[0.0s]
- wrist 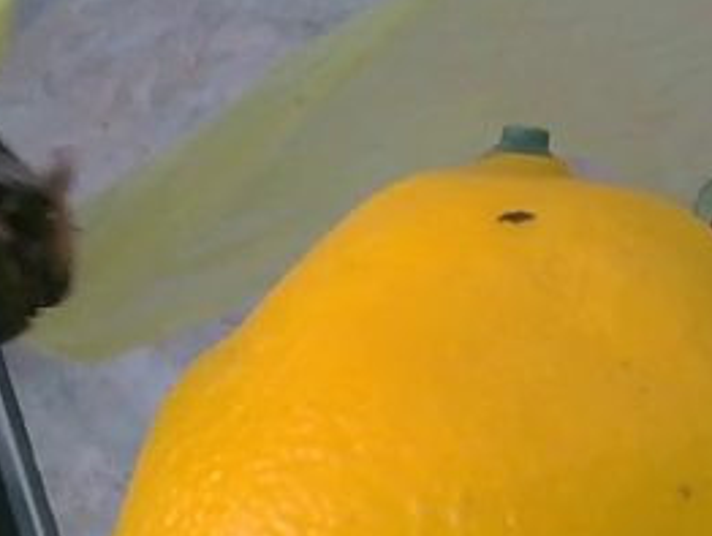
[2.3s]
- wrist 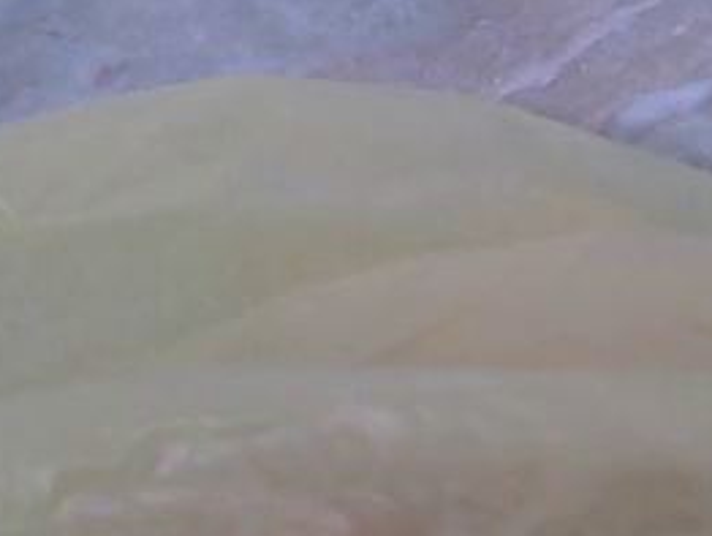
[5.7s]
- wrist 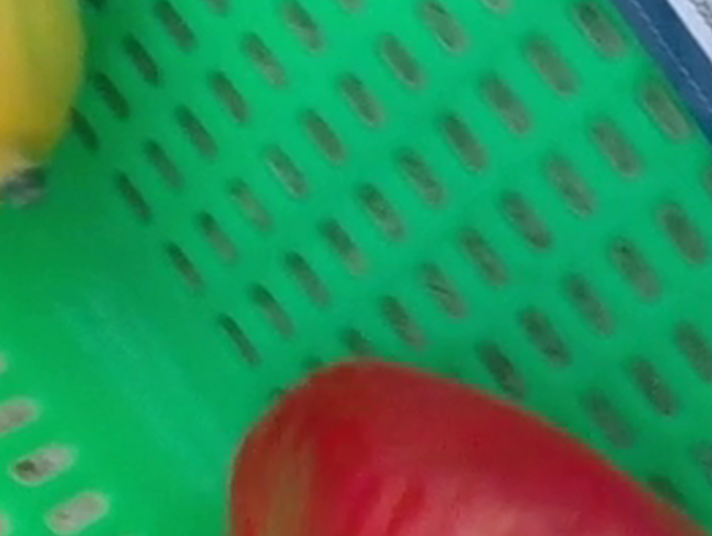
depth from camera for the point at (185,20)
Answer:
135 millimeters
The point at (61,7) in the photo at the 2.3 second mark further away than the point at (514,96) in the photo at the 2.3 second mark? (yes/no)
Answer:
Yes
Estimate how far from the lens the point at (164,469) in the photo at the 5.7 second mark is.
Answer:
140 millimeters
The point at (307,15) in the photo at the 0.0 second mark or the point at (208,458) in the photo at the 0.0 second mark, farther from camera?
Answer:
The point at (307,15) in the photo at the 0.0 second mark
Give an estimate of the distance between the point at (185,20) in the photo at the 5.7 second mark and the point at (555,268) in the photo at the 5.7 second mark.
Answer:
55 millimeters
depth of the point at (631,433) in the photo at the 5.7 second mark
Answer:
119 millimeters
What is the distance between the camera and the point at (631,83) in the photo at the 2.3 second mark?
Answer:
354 millimeters
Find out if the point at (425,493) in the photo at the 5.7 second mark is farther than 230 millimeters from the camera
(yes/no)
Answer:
No
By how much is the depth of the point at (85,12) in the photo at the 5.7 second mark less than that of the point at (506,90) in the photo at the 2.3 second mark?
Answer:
222 millimeters
